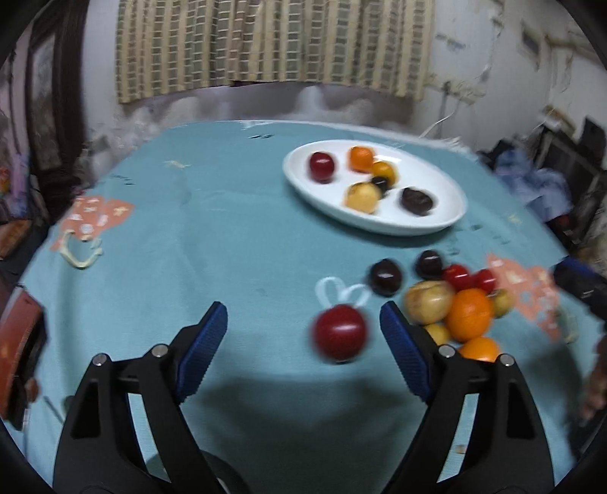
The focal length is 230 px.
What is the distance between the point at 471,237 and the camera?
0.255m

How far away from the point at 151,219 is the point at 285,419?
24.6cm

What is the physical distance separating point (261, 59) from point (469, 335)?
38.53 inches

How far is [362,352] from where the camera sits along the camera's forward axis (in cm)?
15.0

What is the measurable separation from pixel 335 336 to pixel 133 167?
17.37 inches

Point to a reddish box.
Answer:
(19,341)

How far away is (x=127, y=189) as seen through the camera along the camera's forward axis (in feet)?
0.912

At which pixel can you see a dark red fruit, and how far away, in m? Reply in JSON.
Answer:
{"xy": [340, 332], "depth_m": 0.129}

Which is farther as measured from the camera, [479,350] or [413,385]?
[479,350]

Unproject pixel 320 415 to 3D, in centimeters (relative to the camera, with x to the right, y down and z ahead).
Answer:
(1.1, 10.7, 11.5)

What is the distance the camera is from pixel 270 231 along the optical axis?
23.8cm

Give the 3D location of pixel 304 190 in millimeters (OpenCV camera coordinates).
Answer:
(1, -54, 243)

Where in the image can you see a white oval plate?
[436,223]

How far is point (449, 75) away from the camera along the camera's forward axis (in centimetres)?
78.7

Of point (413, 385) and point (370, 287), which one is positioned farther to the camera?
point (370, 287)

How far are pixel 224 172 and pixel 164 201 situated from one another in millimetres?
105

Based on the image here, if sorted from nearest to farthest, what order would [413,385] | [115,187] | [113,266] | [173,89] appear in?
[413,385], [113,266], [115,187], [173,89]

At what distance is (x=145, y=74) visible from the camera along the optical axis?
65.9 cm

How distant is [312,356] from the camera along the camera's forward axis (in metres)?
0.147

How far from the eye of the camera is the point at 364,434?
103 millimetres
